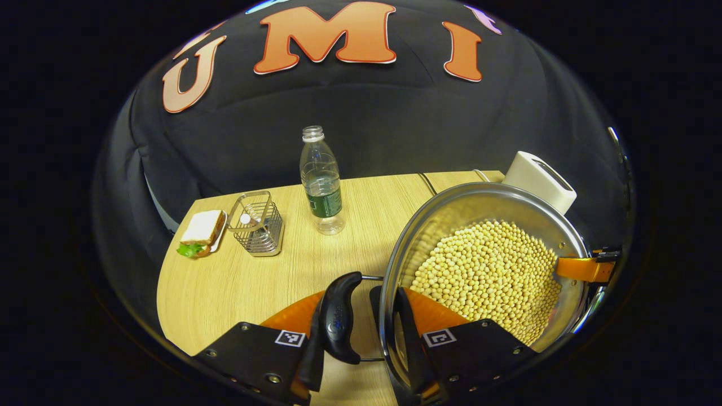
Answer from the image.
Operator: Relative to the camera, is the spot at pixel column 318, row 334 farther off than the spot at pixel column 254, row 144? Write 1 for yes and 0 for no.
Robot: 0
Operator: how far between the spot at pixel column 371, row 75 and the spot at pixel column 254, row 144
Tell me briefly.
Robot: They're about 385mm apart.
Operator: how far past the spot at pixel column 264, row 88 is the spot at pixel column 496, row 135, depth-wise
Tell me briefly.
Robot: The spot at pixel column 496, row 135 is 176mm farther back.
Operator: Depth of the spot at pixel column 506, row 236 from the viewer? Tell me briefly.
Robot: Estimated at 163mm.
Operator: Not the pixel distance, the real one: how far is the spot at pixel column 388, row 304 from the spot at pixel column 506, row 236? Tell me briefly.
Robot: 175mm or so.
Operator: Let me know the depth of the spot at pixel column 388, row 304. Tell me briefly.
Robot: Looks like 97mm.
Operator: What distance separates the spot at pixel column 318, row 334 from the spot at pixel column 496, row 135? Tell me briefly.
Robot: About 773mm, straight-line.
